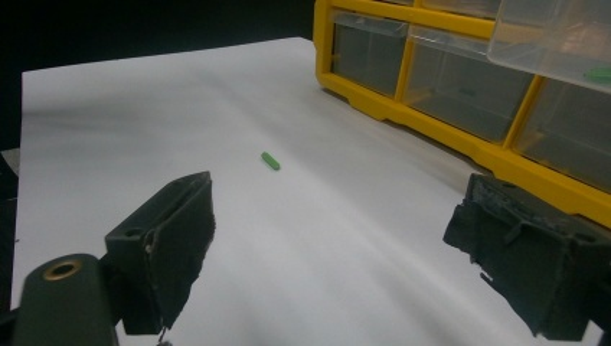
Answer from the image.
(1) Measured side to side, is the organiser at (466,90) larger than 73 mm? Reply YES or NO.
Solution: YES
